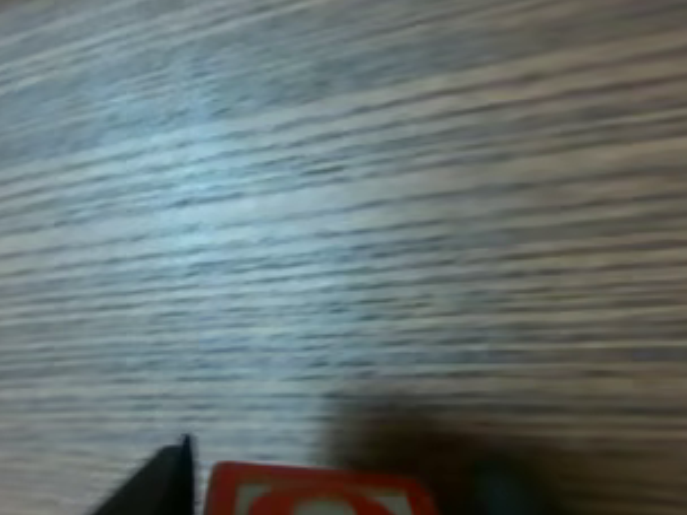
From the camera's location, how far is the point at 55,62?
12.9 cm

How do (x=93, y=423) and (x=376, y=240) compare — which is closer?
(x=376, y=240)

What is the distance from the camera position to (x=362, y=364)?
10.7 cm

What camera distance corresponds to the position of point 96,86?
125mm

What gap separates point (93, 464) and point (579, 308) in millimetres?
90

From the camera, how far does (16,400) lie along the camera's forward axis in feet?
0.462

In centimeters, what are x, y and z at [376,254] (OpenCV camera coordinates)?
(0.5, -0.1, 10.4)

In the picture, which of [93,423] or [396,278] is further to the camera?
[93,423]

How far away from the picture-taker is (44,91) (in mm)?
131

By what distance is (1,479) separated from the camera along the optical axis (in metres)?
0.145

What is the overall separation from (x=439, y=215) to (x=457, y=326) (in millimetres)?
15

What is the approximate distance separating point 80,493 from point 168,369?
3.3 cm

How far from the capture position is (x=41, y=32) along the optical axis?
130 millimetres

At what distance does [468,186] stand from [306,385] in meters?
0.039

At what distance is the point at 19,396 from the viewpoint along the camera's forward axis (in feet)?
0.461

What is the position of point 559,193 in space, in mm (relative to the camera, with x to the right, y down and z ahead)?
(27, -8, 92)

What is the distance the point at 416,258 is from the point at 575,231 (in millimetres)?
22

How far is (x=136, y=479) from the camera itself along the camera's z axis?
8.2 cm

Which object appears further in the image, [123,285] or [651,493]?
[123,285]

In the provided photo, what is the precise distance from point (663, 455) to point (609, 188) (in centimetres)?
3.3

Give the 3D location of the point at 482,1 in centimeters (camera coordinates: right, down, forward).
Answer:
(1.8, -3.4, 9.4)
